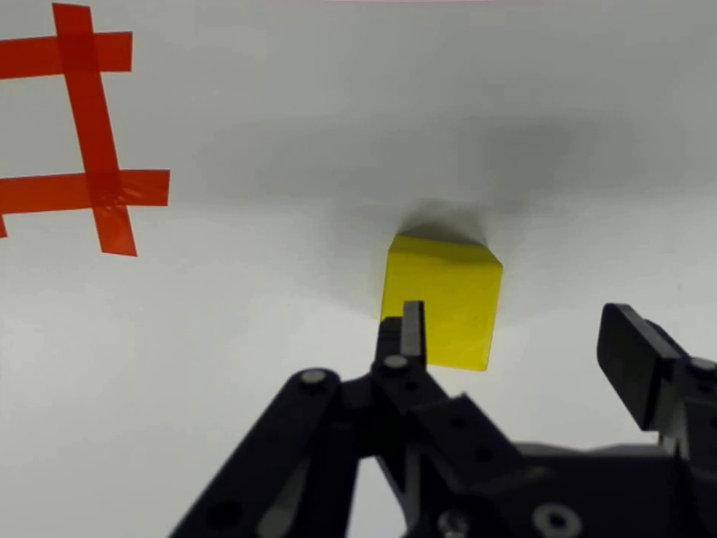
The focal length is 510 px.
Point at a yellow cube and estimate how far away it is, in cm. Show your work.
Pixel: (443, 273)
Edge pixels: (383, 295), (495, 310)
Apparent span = √((495 - 383)² + (310 - 295)²) = 113 px
Actual span ≈ 4.9 cm
Depth = focal length × actual span / apparent span = 510 × 4.9 / 113 = 22.1 cm
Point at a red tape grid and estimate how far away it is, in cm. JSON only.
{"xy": [78, 54], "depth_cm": 25.2}
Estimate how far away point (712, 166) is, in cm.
25.7
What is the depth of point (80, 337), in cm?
27.9
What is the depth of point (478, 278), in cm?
21.9
